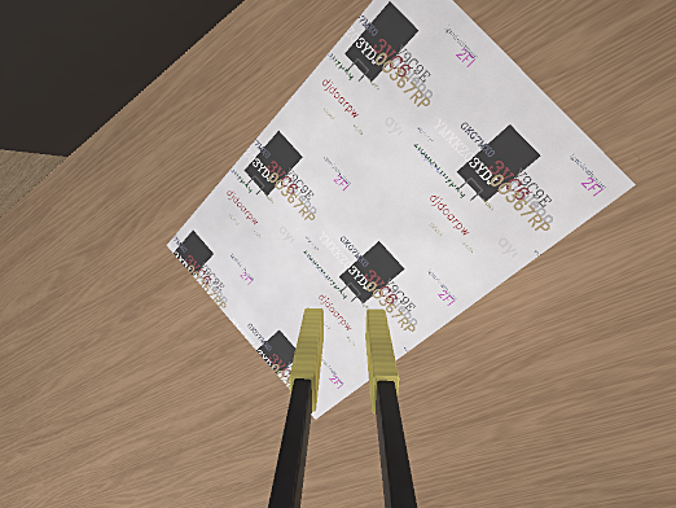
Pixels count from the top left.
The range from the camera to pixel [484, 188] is 22.4 centimeters.
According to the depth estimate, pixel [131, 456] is 36.0 centimeters from the camera.
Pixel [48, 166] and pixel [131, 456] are 159.9 centimeters apart.
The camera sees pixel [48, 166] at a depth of 140.1 centimeters.
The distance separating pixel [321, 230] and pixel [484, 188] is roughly 12.4 centimeters.
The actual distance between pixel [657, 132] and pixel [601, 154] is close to 3.1 centimeters.
